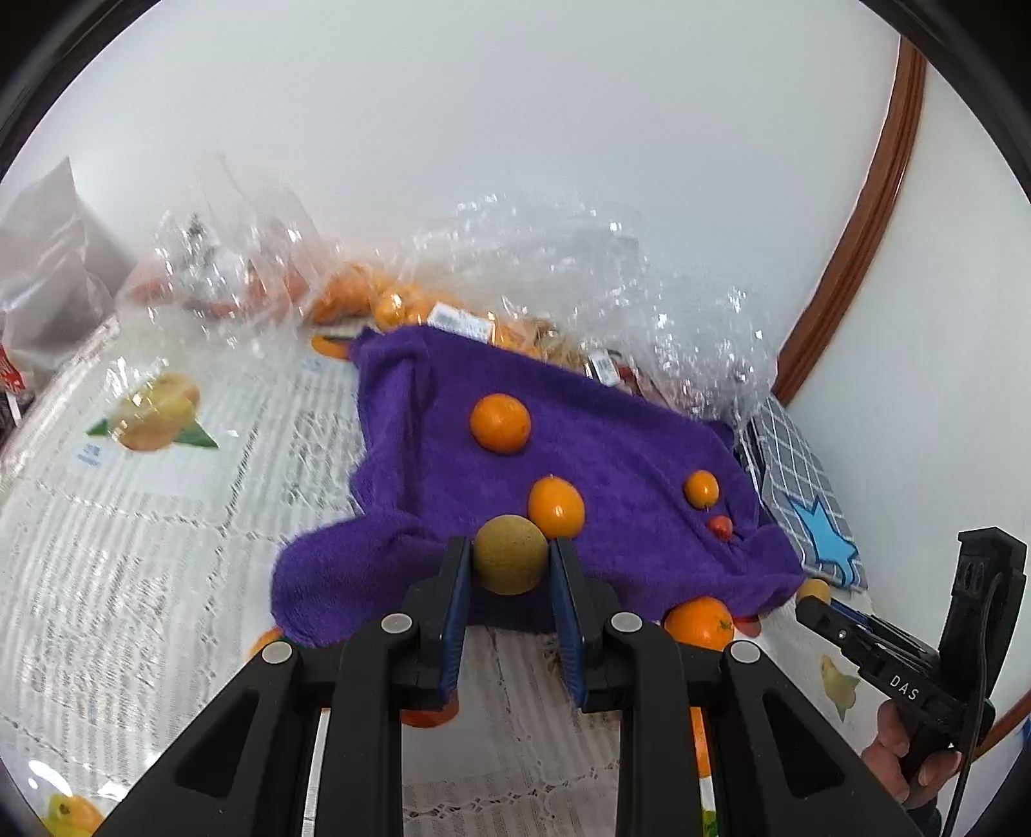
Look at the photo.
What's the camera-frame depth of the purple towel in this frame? Roughly 21.6cm.
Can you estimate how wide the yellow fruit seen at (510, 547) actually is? Roughly 2.2cm.
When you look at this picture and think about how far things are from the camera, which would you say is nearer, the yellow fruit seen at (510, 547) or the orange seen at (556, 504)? The yellow fruit.
